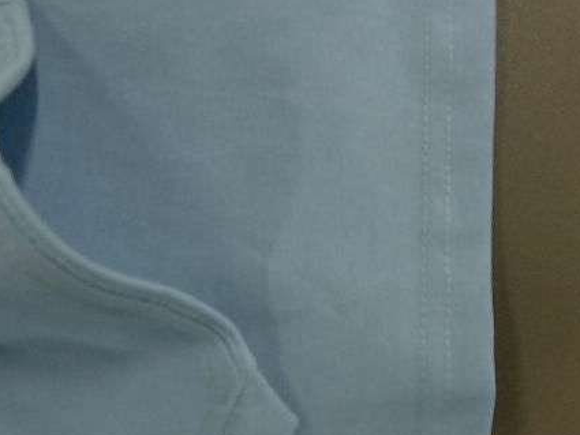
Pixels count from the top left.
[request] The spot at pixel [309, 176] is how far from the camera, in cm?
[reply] The z-distance from the camera to the spot at pixel [309, 176] is 17.2 cm.
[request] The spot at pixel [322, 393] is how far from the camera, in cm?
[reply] The z-distance from the camera to the spot at pixel [322, 393] is 16.0 cm.
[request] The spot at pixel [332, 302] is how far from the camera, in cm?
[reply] The z-distance from the camera to the spot at pixel [332, 302] is 16.4 cm.
